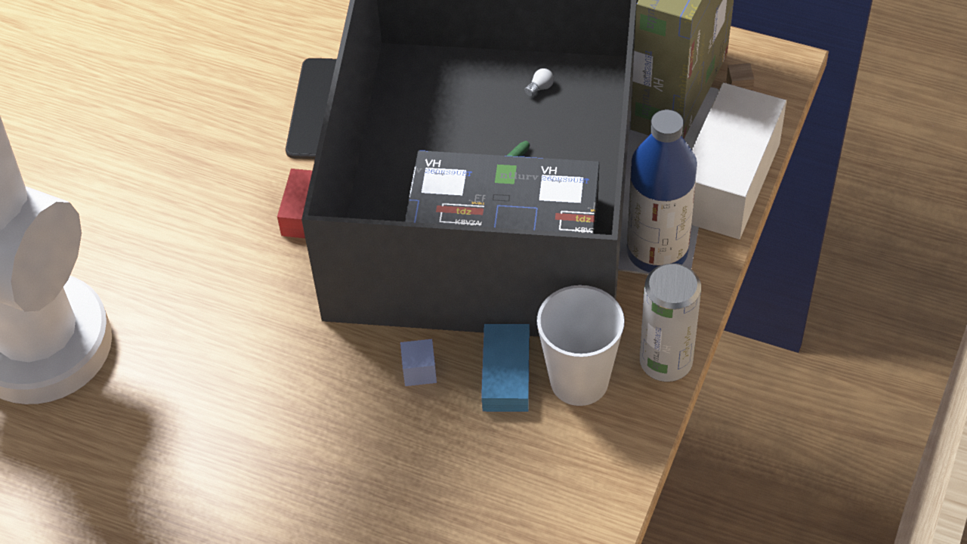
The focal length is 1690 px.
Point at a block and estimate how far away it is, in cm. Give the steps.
Location: (505, 368)
Edges: (482, 367), (528, 368)
Apparent size = √((528 − 482)² + (368 − 367)²) = 46 px
True size ≈ 4.5 cm
Distance = focal length × true size / apparent size = 1690 × 4.5 / 46 = 165.3 cm
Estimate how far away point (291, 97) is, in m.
1.932
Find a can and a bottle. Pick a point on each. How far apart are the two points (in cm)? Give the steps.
Can: at (669, 322), depth ≈ 159.7 cm
Bottle: at (661, 195), depth ≈ 165.8 cm
Gap across the image ≈ 12.3 cm
Depth gap = 165.8 − 159.7 = 6.1 cm
Total distance = √(gap across the image² + depth gap²) = √(12.3² + 6.1²) = 13.7 cm
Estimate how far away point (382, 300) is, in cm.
170.1
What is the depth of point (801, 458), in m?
2.709
